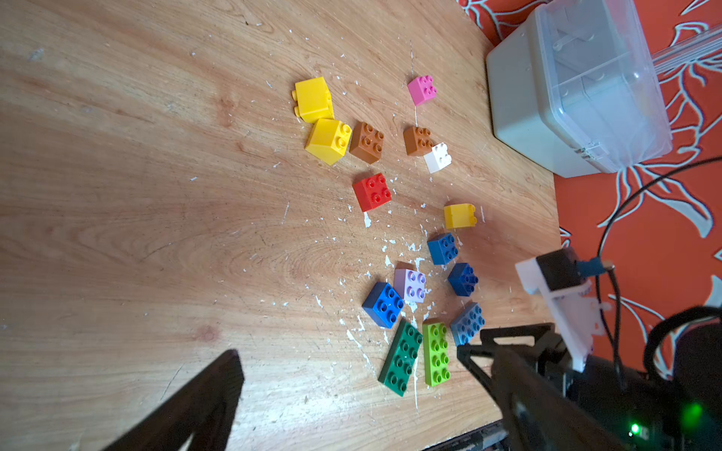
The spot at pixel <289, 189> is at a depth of 0.24 m.
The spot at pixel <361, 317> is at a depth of 0.26 m.
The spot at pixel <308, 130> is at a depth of 0.26 m.
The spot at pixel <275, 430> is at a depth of 0.20 m.
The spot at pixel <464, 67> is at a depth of 0.49 m.
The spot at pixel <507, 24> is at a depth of 0.57 m.
